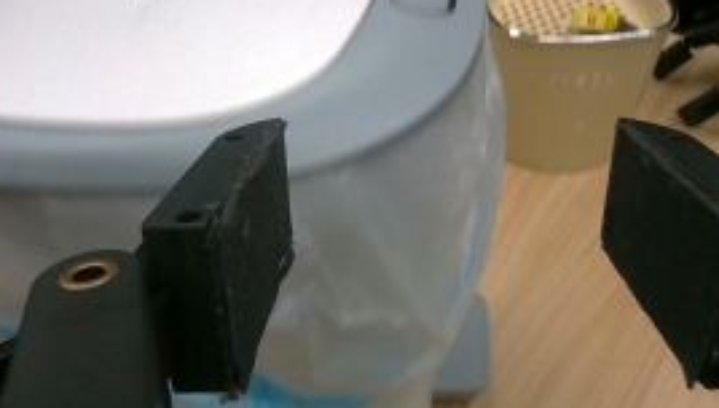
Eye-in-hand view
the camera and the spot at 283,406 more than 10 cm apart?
yes
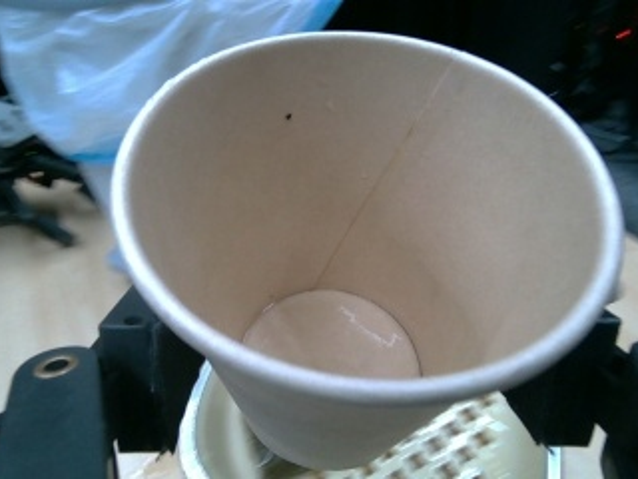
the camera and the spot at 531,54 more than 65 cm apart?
yes
